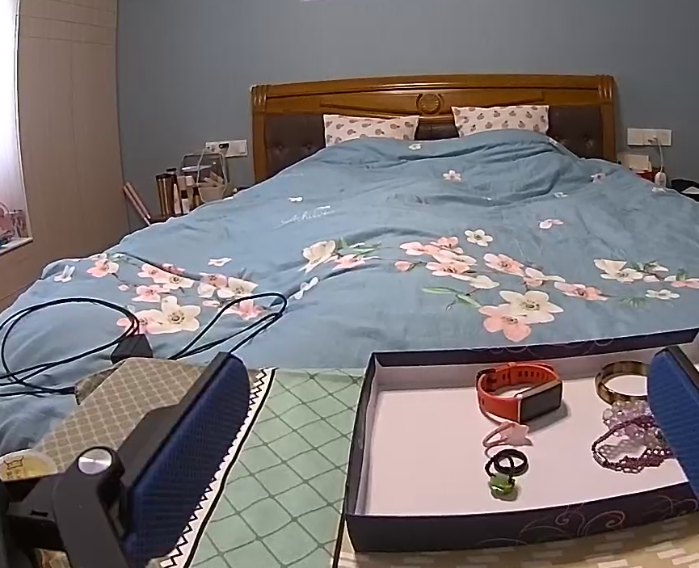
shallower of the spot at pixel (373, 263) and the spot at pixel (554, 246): spot at pixel (373, 263)
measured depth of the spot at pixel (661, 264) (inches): 34
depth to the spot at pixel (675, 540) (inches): 8
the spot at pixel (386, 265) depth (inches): 32
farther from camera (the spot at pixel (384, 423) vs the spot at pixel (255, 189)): spot at pixel (255, 189)
